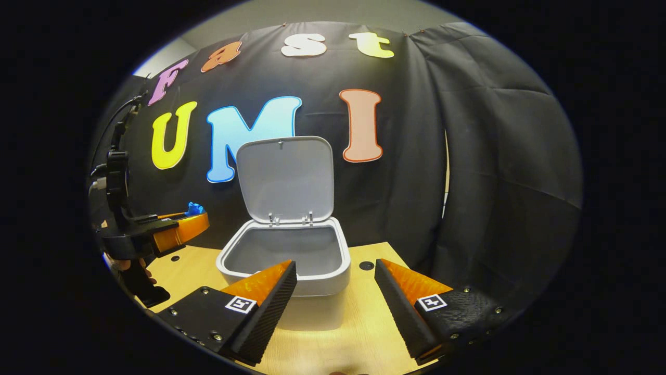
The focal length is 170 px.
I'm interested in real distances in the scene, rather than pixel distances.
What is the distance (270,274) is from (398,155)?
608 millimetres

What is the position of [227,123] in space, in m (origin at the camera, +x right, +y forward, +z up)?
(-0.359, 0.432, 0.263)

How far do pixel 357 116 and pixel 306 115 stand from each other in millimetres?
173

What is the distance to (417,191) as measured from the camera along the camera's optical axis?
0.608 m

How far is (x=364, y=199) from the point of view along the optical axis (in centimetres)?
61.2

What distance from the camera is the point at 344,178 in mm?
561

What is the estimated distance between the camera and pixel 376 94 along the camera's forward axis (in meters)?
0.503

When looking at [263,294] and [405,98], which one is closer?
[263,294]

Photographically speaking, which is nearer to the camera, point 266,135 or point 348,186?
point 266,135

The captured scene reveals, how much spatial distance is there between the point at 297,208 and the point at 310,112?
0.361 metres

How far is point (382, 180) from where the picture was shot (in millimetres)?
604

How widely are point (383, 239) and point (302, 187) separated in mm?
530

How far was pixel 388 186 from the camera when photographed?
0.619 meters

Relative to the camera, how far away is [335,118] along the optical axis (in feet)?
1.646

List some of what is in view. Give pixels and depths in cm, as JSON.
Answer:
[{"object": "garbage bin", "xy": [283, 255], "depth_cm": 37.4}]

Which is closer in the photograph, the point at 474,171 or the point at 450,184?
the point at 474,171

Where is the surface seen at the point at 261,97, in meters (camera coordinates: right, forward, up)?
(-0.246, 0.439, 0.365)

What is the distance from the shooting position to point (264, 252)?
35.0 centimetres
